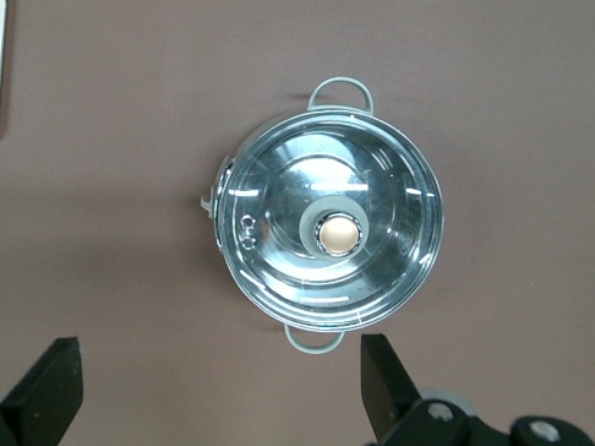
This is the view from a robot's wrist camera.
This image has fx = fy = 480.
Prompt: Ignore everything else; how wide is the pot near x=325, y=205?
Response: About 243 mm

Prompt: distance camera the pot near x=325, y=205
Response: About 473 mm

